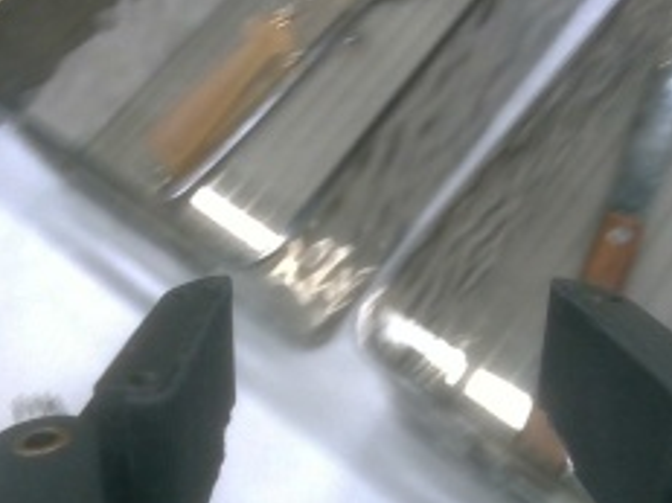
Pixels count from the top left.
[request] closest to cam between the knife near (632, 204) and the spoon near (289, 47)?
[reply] The knife.
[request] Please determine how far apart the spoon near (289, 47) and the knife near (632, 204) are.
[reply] 6.2 inches.
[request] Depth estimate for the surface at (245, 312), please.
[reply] 9.4 inches.
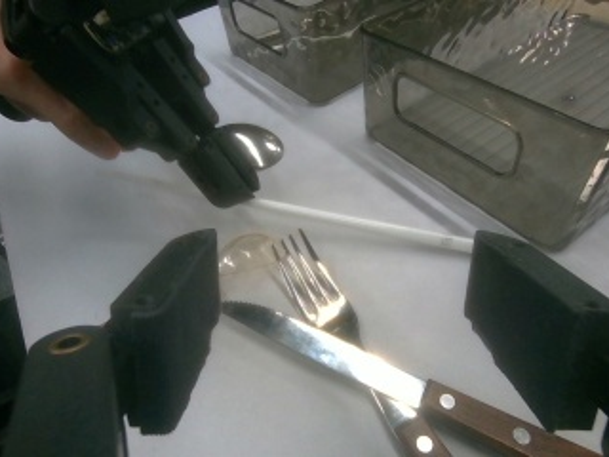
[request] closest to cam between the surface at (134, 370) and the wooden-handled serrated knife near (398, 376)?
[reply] The surface at (134, 370).
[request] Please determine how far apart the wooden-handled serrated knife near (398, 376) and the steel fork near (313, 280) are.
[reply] 2.7 inches.
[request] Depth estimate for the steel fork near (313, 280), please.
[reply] 8.7 inches.
